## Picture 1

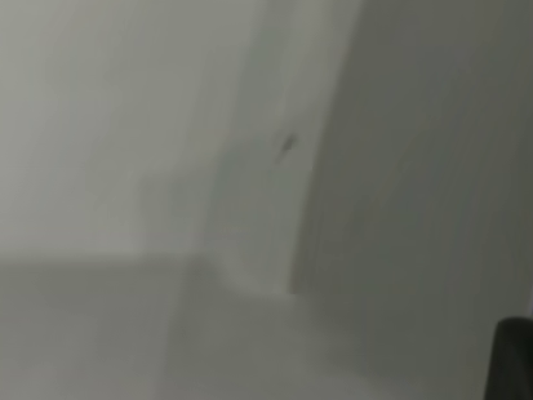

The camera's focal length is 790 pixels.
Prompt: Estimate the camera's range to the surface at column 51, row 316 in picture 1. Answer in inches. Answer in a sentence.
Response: The camera sees the surface at column 51, row 316 in picture 1 at a depth of 7.9 in.

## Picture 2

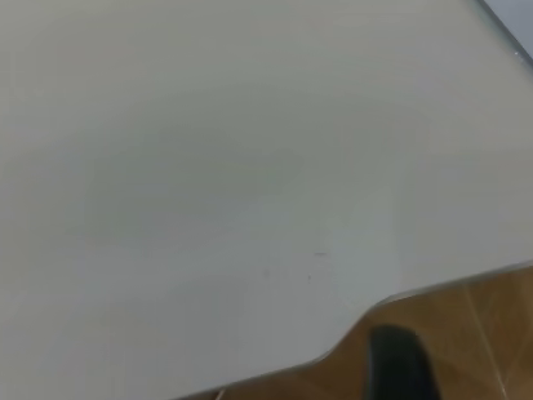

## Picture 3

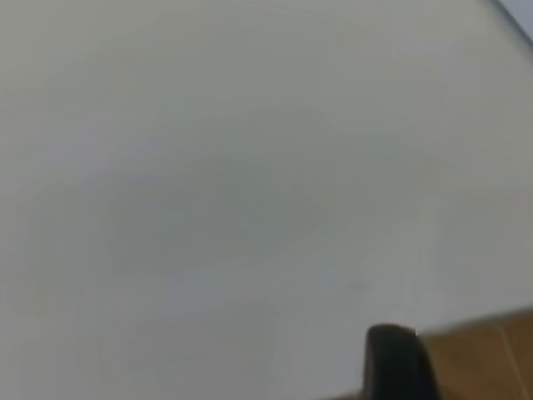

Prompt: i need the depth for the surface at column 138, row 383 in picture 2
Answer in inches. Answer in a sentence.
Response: Relative to the camera, the surface at column 138, row 383 in picture 2 sits at a depth of 17.2 in.

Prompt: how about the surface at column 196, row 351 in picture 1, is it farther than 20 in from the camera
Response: No

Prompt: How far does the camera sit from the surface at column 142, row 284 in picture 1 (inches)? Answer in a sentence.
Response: The estimated depth of the surface at column 142, row 284 in picture 1 from the camera is 8.2 in.

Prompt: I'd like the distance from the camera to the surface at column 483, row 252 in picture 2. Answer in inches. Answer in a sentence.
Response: Along the camera's viewing axis, the surface at column 483, row 252 in picture 2 is 18.7 in out.

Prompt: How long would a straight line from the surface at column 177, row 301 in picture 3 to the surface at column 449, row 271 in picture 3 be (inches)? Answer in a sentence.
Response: The 3D distance between the surface at column 177, row 301 in picture 3 and the surface at column 449, row 271 in picture 3 comes to 6.3 in.

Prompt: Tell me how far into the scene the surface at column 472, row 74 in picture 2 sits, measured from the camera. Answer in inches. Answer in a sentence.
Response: Judging by eye, the surface at column 472, row 74 in picture 2 is 20.2 in from the camera.

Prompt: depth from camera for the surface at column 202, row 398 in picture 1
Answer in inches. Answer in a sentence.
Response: The depth at the surface at column 202, row 398 in picture 1 is 8.2 in.

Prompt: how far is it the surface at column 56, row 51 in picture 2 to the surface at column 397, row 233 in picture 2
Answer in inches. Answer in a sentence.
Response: The real-world distance between the surface at column 56, row 51 in picture 2 and the surface at column 397, row 233 in picture 2 is approximately 9.6 in.

